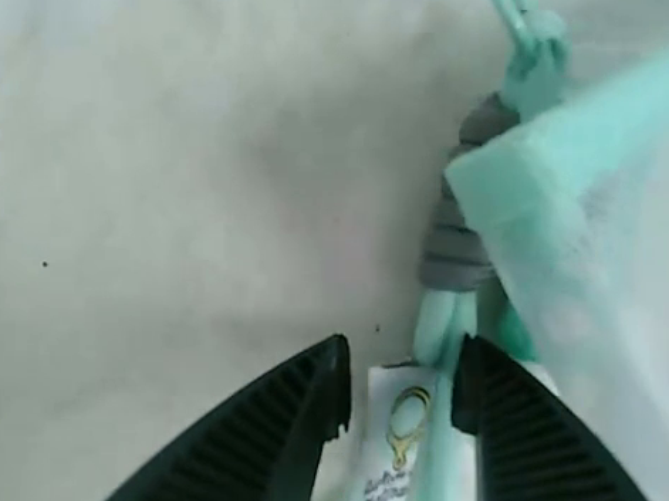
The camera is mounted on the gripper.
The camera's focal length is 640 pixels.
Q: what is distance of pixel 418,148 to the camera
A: 5.1 inches.
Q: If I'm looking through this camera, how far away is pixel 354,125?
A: 5.1 inches.
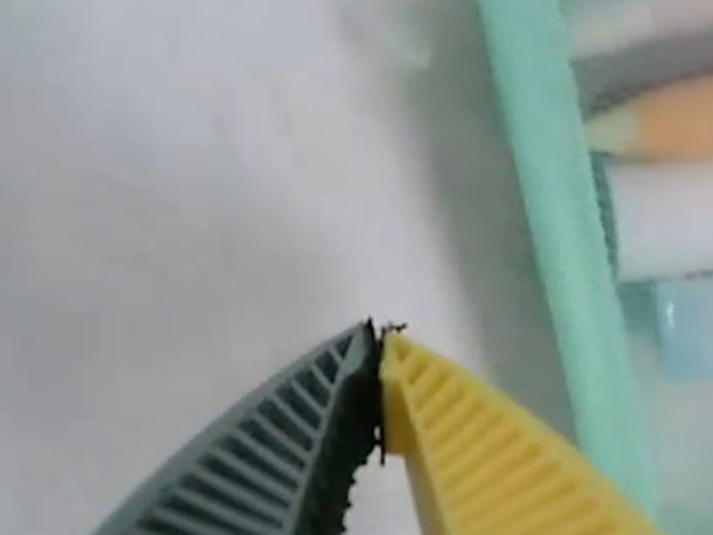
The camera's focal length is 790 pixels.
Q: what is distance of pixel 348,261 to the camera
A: 5.9 inches.
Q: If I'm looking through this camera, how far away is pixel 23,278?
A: 6.3 inches.
